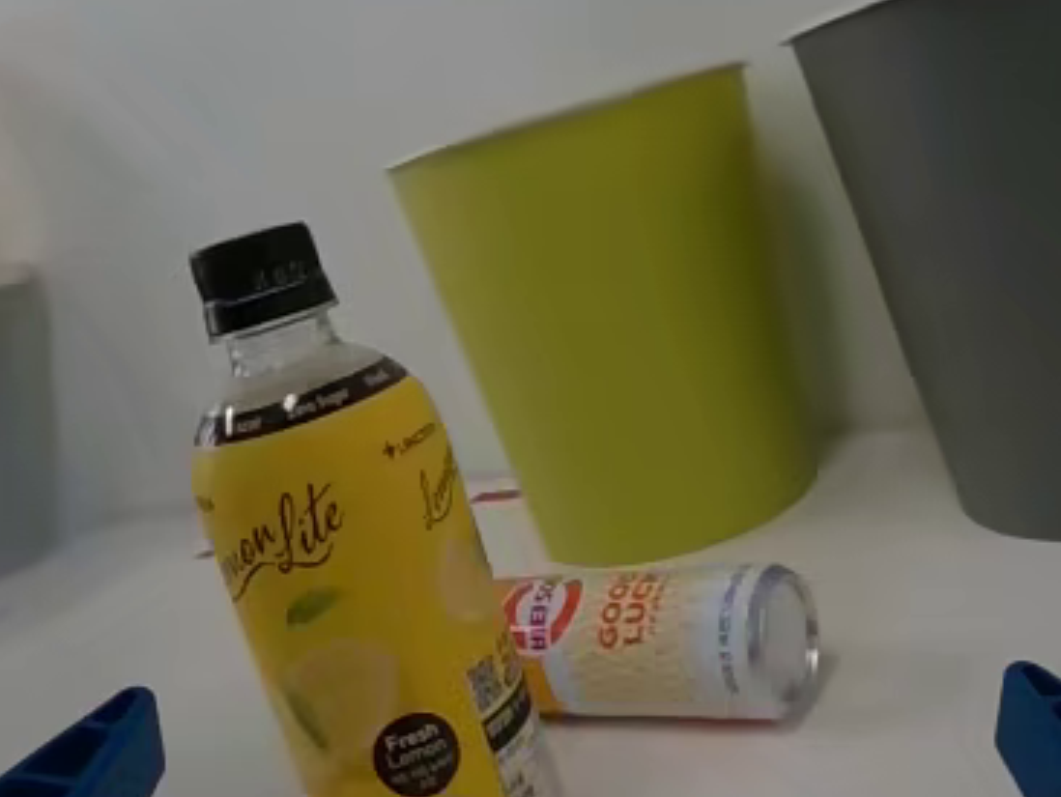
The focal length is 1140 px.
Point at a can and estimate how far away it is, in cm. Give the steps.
Position in the image: (758, 644)
Endpoints: (660, 572), (660, 717)
Apparent size = 717 - 572 = 145 px
True size ≈ 5.1 cm
Distance = focal length * true size / apparent size = 1140 * 5.1 / 145 = 40.1 cm
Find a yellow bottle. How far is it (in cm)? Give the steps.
Position in the image: (337, 514)
Endpoints: (259, 667), (496, 591)
Apparent size = sqrt((496 - 259)^2 + (667 - 591)^2) = 249 px
True size ≈ 6.0 cm
Distance = focal length * true size / apparent size = 1140 * 6.0 / 249 = 27.5 cm
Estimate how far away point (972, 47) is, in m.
0.404
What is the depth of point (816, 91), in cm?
47.9
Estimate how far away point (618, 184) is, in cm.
52.8
